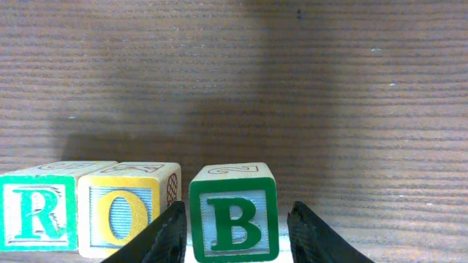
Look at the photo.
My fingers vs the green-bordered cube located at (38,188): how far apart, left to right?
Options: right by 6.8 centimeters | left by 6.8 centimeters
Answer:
left by 6.8 centimeters
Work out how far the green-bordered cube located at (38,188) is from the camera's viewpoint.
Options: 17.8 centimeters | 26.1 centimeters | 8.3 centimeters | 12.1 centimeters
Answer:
8.3 centimeters
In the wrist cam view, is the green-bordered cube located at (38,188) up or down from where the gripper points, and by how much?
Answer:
up by 1.8 centimeters
